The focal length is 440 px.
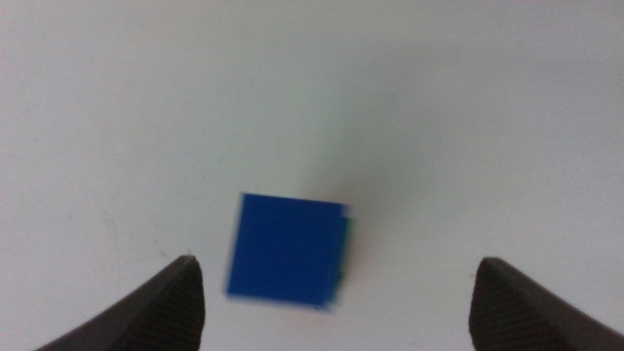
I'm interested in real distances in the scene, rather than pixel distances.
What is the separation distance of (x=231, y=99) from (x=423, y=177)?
17.5cm

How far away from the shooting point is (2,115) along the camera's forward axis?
39.0 cm

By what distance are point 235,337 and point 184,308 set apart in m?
0.262

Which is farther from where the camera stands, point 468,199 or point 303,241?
point 468,199

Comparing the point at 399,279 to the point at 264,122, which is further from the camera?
the point at 264,122

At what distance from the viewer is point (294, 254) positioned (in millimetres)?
219

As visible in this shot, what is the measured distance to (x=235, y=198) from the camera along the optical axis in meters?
0.365

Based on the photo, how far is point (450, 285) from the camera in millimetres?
343

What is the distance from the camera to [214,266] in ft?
1.170

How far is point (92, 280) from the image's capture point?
0.360 metres

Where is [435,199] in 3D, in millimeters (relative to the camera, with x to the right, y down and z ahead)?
(99, 20, 355)

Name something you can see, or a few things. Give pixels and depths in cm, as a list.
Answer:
- blue cube (288, 248): 22.0 cm

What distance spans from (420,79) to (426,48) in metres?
0.029

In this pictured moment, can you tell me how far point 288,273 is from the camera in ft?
0.713

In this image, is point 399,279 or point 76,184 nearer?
point 399,279

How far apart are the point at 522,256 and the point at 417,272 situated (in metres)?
0.082

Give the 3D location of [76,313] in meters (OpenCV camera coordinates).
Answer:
(-0.190, 0.112, 0.356)

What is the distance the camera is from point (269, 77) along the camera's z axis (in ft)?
1.258
